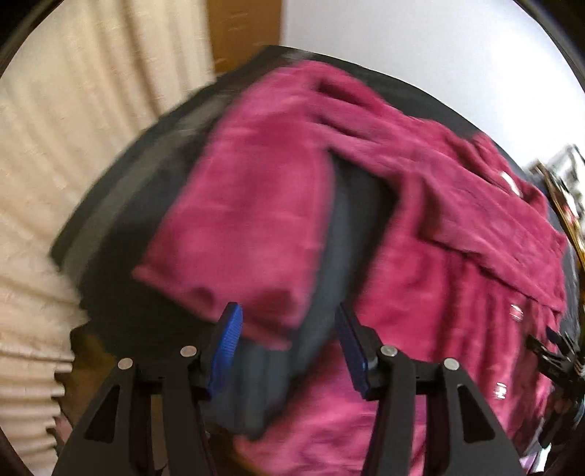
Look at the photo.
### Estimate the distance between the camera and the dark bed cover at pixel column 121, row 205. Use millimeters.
213

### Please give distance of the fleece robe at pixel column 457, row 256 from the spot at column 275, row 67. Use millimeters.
474

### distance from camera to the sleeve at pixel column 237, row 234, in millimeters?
173

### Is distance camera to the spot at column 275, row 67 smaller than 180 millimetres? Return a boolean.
false

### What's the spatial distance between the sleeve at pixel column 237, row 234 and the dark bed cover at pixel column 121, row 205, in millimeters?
172

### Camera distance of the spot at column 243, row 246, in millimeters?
169

